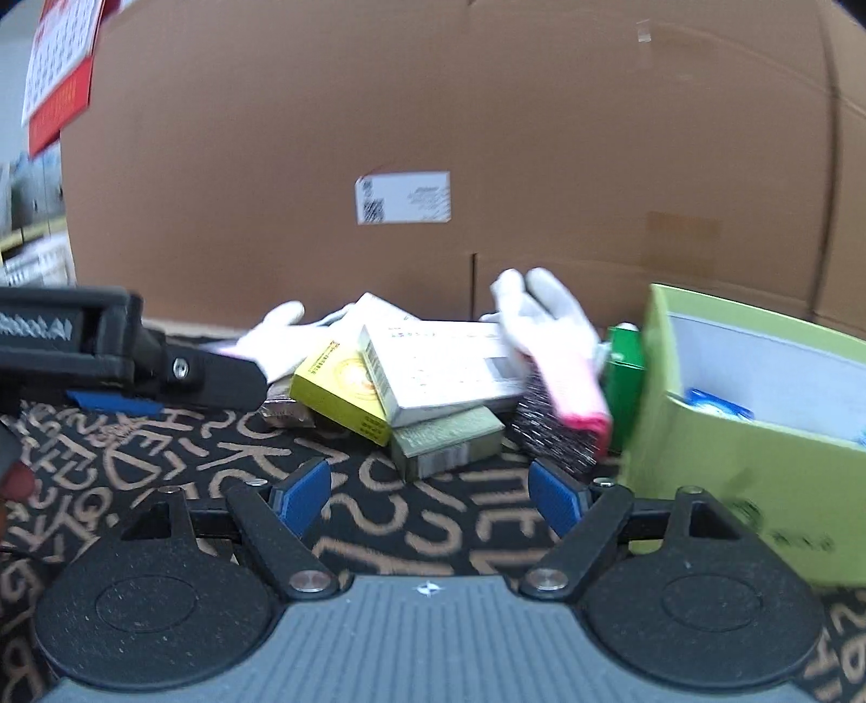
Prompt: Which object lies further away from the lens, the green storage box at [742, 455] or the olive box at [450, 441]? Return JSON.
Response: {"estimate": "olive box"}

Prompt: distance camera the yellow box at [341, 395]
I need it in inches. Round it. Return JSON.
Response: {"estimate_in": 9}

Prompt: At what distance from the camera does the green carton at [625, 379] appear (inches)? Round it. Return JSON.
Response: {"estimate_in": 9}

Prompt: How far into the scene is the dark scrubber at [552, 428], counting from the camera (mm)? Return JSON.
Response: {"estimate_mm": 218}

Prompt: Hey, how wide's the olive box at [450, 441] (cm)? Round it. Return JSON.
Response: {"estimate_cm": 3}

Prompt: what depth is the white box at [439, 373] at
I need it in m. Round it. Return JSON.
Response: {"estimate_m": 0.24}

